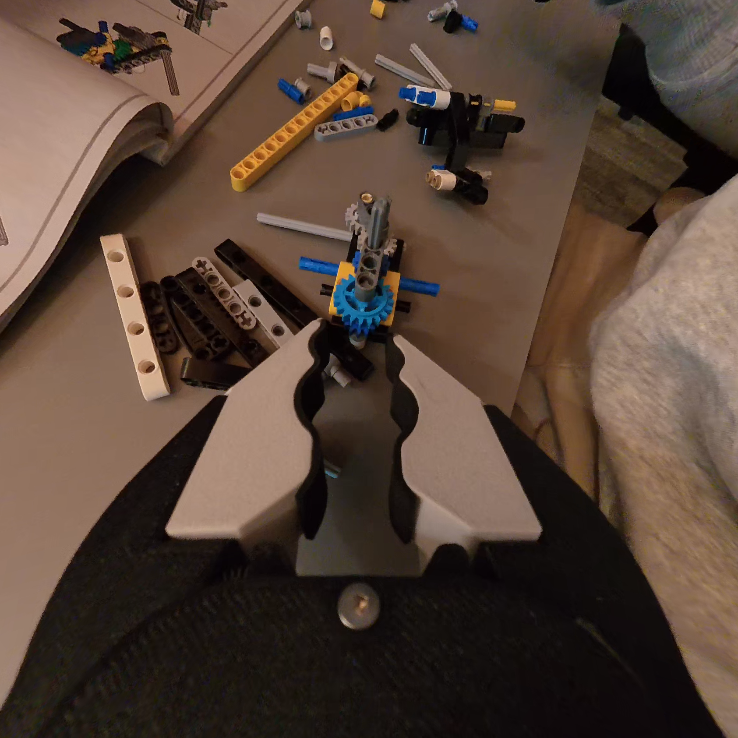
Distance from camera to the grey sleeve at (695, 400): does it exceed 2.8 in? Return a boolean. true
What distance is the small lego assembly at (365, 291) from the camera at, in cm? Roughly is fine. 12 cm
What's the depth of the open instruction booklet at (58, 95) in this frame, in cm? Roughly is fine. 13 cm
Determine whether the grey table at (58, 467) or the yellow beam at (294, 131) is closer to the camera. the grey table
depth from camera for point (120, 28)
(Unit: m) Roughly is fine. 0.17 m
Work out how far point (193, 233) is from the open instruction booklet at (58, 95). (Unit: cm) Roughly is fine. 6 cm
